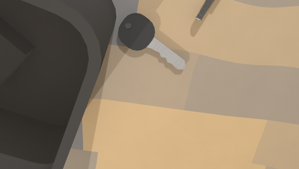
Q1. whats closer to the camera the spot at pixel (246, 104) or the spot at pixel (46, 24)
A1. The spot at pixel (46, 24).

Q2. Need depth of the key located at (146, 38) from the camera.
A2. 160 mm.

Q3. how far is the spot at pixel (205, 39) from the key located at (146, 38) in real life
A3. 38 mm.

Q4. Estimate depth: the spot at pixel (76, 72).
A4. 165 mm.

